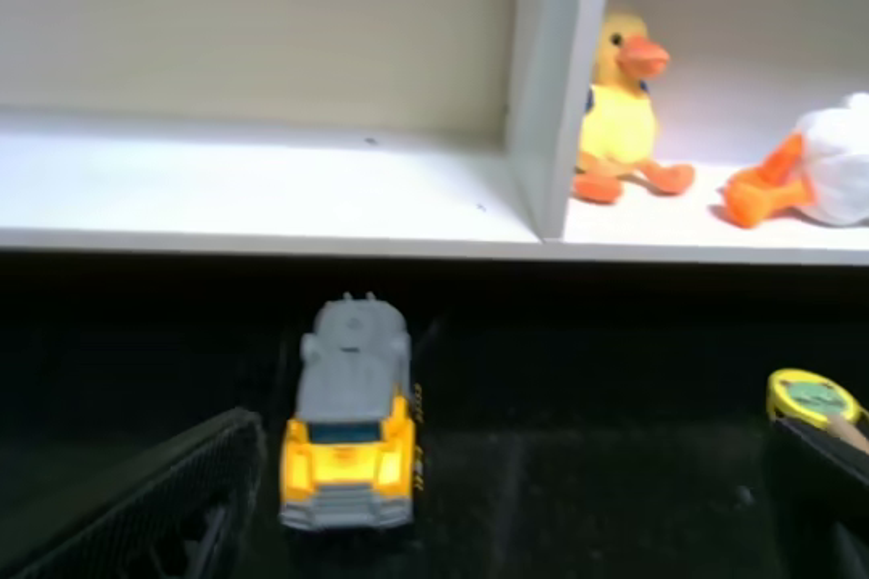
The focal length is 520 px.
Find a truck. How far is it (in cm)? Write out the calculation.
Pixel: (351, 422)
Opposite edges: (350, 298), (350, 526)
Size in the image = 526 - 298 = 228 px
Physical size ≈ 10.8 cm
Depth = focal length × physical size / size in the image = 520 × 10.8 / 228 = 24.6 cm
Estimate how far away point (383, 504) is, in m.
0.226
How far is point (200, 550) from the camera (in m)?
0.086
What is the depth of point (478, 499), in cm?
26.7
